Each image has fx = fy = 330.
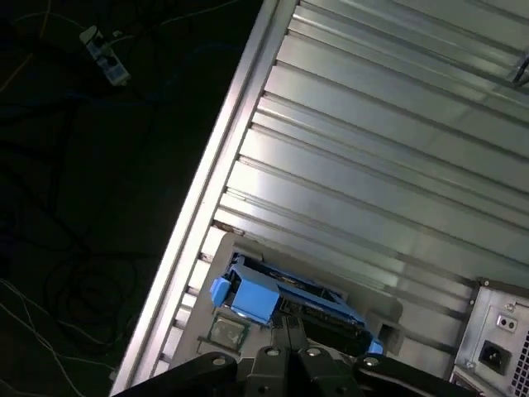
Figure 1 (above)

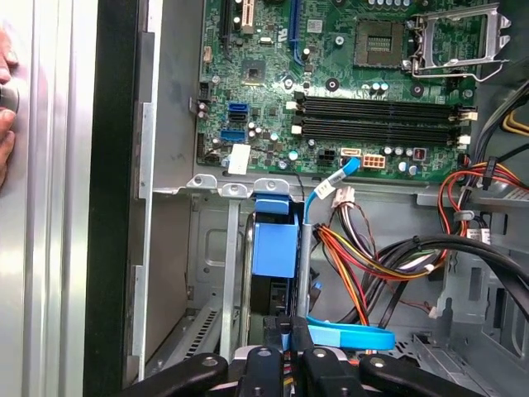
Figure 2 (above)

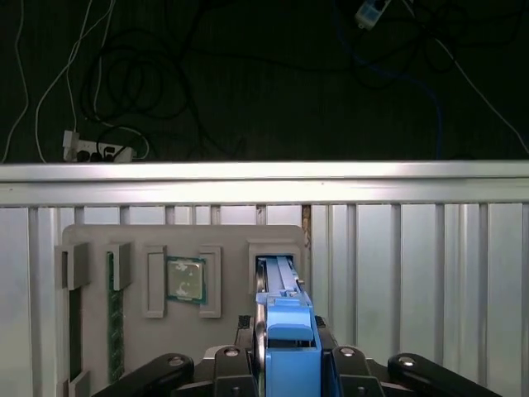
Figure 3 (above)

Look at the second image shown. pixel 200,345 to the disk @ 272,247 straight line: 0.121 m
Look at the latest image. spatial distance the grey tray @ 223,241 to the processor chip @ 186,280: 0.044 m
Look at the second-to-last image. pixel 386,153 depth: 0.285 m
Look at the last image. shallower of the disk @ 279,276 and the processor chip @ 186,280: The disk
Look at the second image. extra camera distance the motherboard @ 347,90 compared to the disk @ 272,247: 0.132 m
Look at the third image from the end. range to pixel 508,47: 0.391 m
